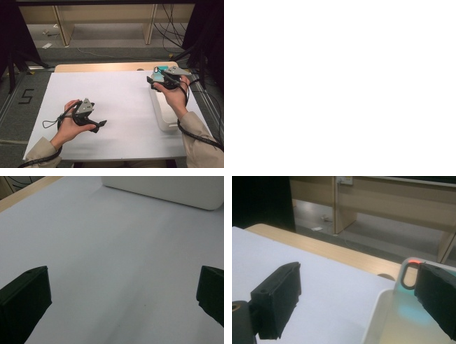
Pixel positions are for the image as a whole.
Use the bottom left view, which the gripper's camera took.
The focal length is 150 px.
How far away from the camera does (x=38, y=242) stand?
0.267 meters

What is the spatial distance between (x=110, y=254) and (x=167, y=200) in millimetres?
183

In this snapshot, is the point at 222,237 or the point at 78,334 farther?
the point at 222,237

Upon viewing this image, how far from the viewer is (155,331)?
0.555ft

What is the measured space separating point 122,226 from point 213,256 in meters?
0.156

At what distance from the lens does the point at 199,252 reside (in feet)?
0.778

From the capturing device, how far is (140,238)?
0.262 metres

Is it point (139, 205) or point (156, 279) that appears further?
point (139, 205)

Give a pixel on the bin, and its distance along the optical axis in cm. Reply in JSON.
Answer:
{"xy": [174, 190], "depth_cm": 29.6}

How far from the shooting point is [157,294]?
0.197 m

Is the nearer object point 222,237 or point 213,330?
point 213,330

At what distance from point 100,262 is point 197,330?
15.0cm

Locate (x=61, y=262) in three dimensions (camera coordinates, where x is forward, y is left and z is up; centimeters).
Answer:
(23.7, 7.8, -0.4)

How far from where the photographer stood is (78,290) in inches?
8.11

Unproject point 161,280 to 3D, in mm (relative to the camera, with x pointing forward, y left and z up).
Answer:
(209, -68, -28)

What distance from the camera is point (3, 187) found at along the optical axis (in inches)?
59.18

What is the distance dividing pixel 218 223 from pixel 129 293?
0.219 m

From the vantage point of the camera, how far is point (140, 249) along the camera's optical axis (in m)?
0.247
